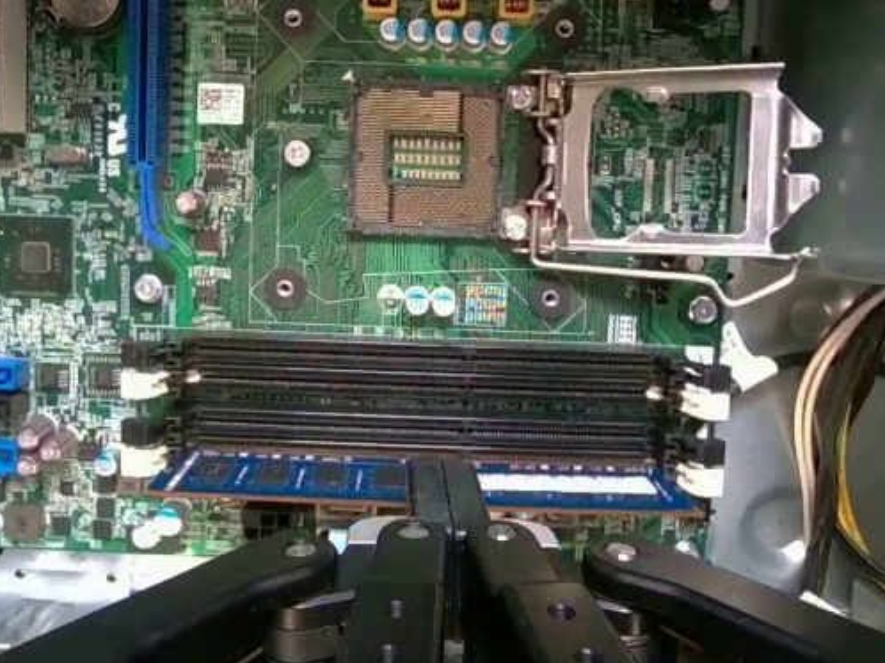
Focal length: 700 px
Edge to edge, how wide is the open processor socket?
0.04 m

Checking: how far is the ram located at (x=301, y=479) from the motherboard located at (x=267, y=185)?
0.08 m

Say the depth of the ram.
0.18 m

